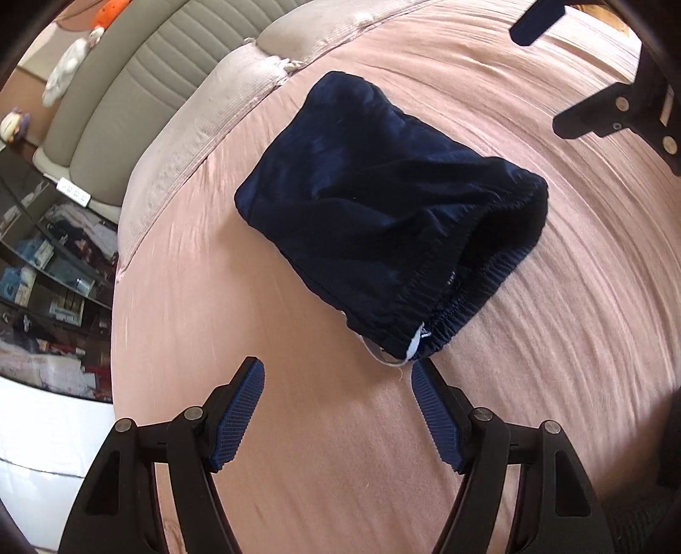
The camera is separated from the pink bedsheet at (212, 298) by 27.5 centimetres.
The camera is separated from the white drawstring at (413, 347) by 12.1 centimetres.
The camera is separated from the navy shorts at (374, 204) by 15.5 centimetres.
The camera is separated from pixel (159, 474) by 25.1 centimetres.
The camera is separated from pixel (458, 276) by 13.9 centimetres.
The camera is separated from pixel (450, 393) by 8.4 centimetres.
